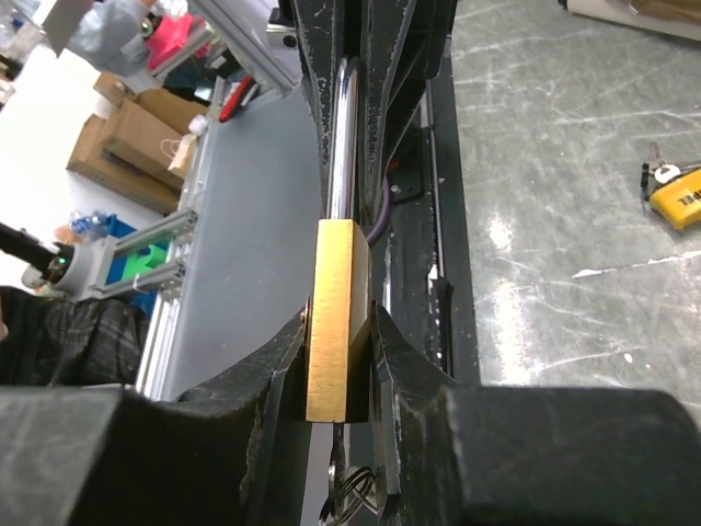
which one closer to camera, the spot at pixel <279, 450> or the spot at pixel <579, 329>? Answer in JSON.
Answer: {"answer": "spot at pixel <279, 450>"}
which one closer to camera, the rectangular brass padlock at <334, 274> or the spot at pixel <137, 37>? Answer in JSON.
Answer: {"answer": "rectangular brass padlock at <334, 274>"}
which one closer to camera, the spot at pixel <624, 21> or the spot at pixel <26, 52>? Answer in JSON.
Answer: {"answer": "spot at pixel <624, 21>"}
which one closer to camera, the spot at pixel <497, 230> or the spot at pixel <643, 206>? Answer in JSON.
Answer: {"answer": "spot at pixel <643, 206>"}
What's the straight distance from the rectangular brass padlock at <334, 274> over to the spot at pixel <137, 37> in cm? Answer in JSON.
Answer: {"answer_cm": 161.5}
